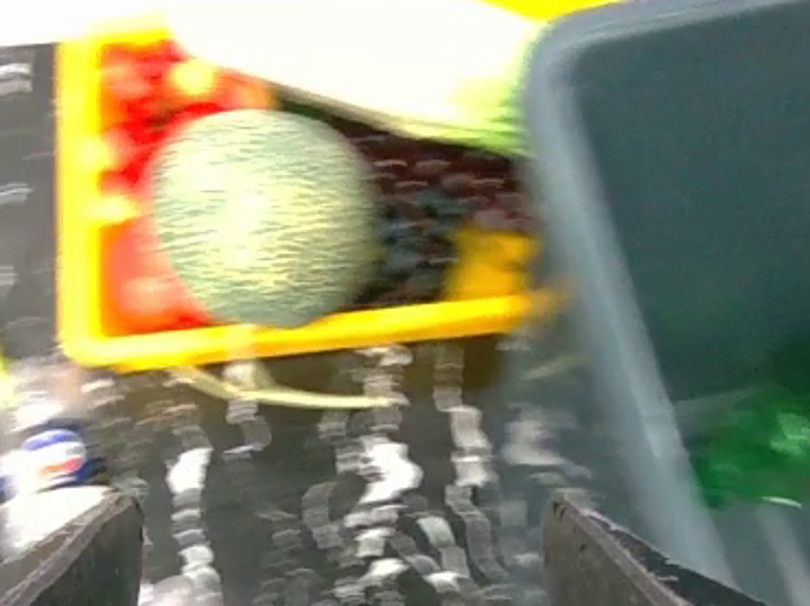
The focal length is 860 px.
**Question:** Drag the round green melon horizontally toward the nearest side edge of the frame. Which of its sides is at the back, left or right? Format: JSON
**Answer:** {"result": "right"}

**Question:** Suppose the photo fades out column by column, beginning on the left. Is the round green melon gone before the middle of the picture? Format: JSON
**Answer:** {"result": "yes"}

